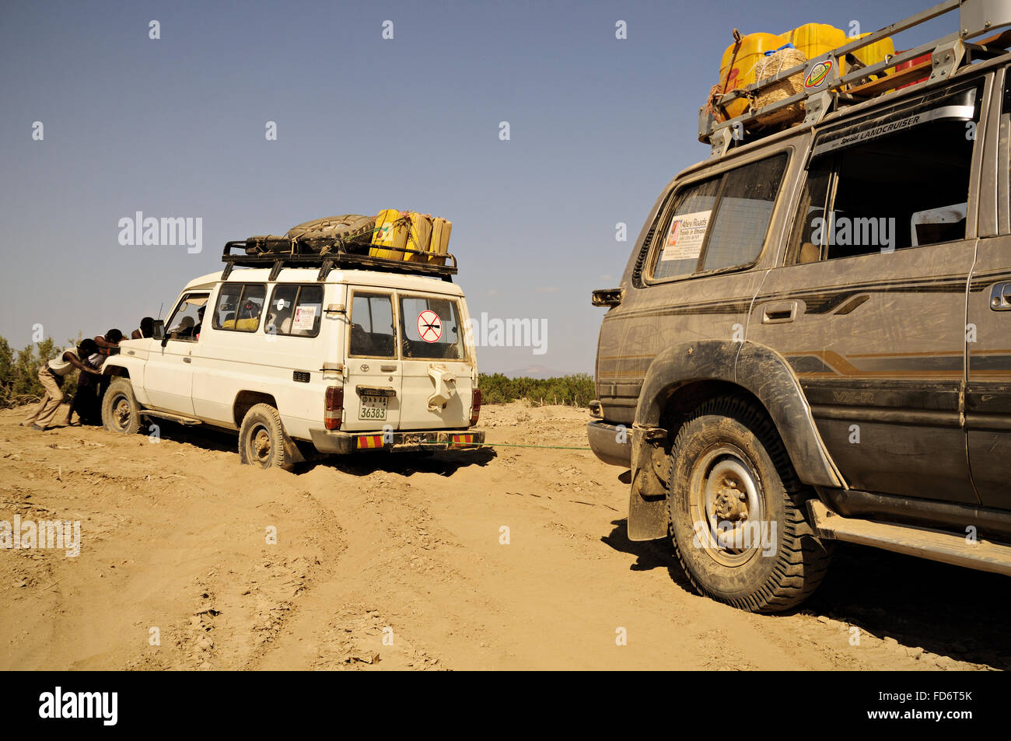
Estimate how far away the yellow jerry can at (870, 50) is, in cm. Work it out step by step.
Edges: (851, 53), (894, 53)
Real size ≈ 24.1 cm
Apparent size = 894 − 851 = 43 px
Focal length ≈ 730 px
Depth = focal length × real size ÷ apparent size = 730 × 24.1 ÷ 43 = 409.1 cm
